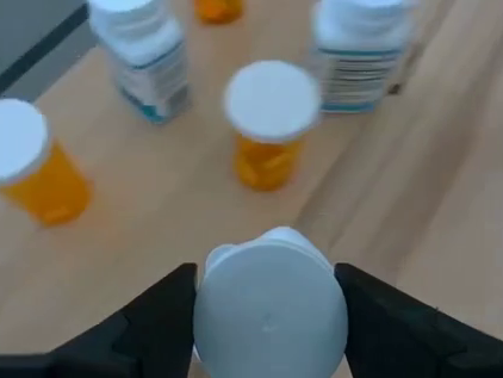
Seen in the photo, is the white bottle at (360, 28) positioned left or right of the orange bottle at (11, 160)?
Right.
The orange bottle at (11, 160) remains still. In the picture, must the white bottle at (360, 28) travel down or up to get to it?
Down.
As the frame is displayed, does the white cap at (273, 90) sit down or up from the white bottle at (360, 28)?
Down.
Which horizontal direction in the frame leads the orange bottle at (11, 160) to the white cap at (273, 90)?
Right.
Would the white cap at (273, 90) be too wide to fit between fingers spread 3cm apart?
Yes.
